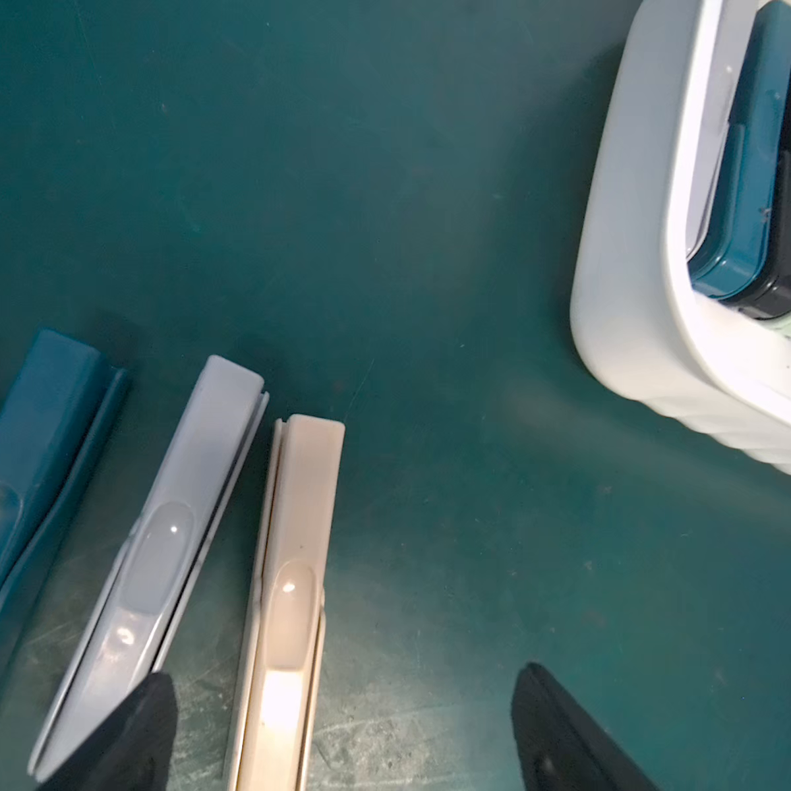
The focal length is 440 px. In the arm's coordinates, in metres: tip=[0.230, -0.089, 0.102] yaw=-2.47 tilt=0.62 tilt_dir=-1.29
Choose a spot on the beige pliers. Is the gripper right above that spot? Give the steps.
Beige pliers: at (298, 581)
Spot straight below the gripper: (300, 588)
Offset right in the image: about 0.000 m
Offset up in the image: about 0.001 m
Image right, in the arm's axes = (cos(yaw), sin(yaw)) = (cos(-2.47), sin(-2.47)) = (-0.783, -0.622)
Image up, in the arm's axes = (-sin(yaw), cos(yaw)) = (0.622, -0.783)
Move = offset right * image right + offset up * image up = 0.000 * (-0.783, -0.622) + 0.001 * (0.622, -0.783) = (0.001, -0.001) m
New position = tip + move = (0.230, -0.089) + (0.001, -0.001) = (0.231, -0.090) m
Distance to move = sqrt(0.001^2 + (-0.001)^2) = 0.001 m
Lined up (within 0.02 m)? 0.001 < 0.02, so yes
